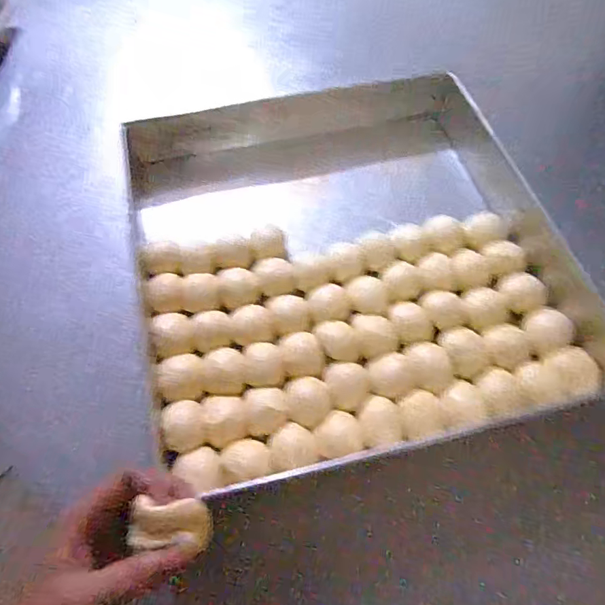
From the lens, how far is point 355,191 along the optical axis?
22.52 inches

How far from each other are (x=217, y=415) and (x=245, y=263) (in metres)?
0.16

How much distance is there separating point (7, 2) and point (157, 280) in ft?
1.81

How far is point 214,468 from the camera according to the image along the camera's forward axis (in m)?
0.39

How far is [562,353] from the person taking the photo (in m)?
0.45

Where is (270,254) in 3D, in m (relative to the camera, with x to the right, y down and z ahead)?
(-0.034, -0.052, 0.502)

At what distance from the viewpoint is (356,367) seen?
0.44 m

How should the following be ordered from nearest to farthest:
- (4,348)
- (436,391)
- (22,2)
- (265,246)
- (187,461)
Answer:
1. (187,461)
2. (436,391)
3. (265,246)
4. (4,348)
5. (22,2)

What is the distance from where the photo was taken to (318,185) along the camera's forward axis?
570 millimetres

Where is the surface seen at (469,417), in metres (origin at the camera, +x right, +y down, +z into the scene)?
(0.145, 0.099, 0.418)

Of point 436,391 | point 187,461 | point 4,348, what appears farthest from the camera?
point 4,348

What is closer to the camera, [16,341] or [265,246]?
[265,246]

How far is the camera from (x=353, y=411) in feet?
1.39

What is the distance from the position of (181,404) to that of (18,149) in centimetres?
47.4

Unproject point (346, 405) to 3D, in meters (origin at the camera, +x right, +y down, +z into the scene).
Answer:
(0.040, 0.092, 0.426)

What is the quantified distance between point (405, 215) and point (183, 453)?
14.35 inches

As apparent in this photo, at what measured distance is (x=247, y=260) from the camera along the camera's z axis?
496 mm

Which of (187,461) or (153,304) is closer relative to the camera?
(187,461)

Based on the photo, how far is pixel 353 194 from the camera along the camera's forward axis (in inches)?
22.44

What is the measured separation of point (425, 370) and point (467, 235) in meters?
0.16

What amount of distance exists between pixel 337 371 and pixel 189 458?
0.15 m

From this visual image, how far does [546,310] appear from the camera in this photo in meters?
0.47

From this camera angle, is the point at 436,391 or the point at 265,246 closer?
the point at 436,391
